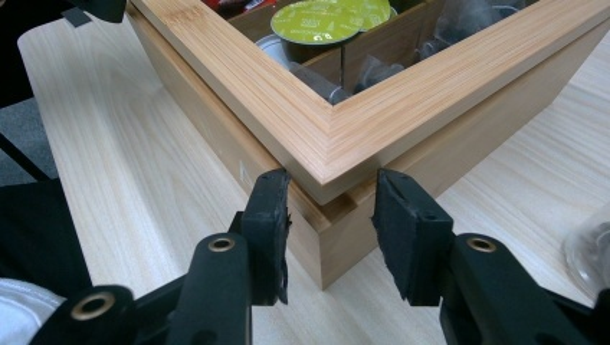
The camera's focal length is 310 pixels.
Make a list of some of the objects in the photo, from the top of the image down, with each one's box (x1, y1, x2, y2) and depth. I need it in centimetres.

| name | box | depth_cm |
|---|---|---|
| wooden box | [128, 0, 610, 288] | 11.9 |
| clear plastic wrapper | [354, 56, 404, 93] | 19.6 |
| clear plastic wrapper | [564, 203, 610, 299] | 17.2 |

